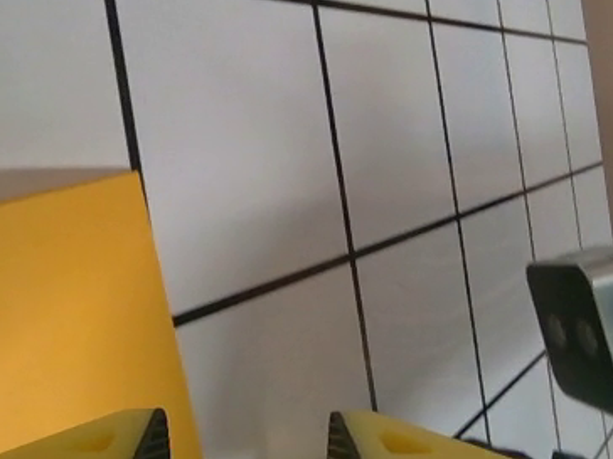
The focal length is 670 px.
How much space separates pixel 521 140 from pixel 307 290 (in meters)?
0.240

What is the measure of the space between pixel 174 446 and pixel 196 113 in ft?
0.319

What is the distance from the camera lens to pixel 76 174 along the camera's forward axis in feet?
0.540

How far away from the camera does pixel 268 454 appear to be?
218mm

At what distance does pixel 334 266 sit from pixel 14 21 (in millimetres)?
145

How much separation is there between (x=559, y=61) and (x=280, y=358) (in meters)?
0.380

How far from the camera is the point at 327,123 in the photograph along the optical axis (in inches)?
10.11

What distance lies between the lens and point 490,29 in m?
0.399

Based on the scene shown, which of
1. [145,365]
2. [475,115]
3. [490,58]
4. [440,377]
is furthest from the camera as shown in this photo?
[490,58]

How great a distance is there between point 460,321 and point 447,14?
0.158 meters

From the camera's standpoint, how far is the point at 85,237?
0.544 ft

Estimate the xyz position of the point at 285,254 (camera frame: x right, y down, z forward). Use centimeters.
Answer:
(-0.8, 0.9, 23.1)

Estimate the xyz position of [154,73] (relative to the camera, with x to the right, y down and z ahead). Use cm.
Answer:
(-4.4, -4.5, 18.7)

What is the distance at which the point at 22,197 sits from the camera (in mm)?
152

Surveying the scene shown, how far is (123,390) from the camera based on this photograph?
173 mm

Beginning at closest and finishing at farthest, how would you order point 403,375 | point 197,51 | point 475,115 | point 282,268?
point 197,51
point 282,268
point 403,375
point 475,115

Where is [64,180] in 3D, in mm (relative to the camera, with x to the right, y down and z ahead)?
(-61, -12, 162)

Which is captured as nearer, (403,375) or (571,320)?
(571,320)

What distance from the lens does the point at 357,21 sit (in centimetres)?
27.9

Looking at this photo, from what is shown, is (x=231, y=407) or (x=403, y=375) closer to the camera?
(x=231, y=407)

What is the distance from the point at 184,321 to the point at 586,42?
551 millimetres

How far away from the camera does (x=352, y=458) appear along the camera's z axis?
0.082m

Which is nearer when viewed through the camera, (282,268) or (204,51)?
(204,51)
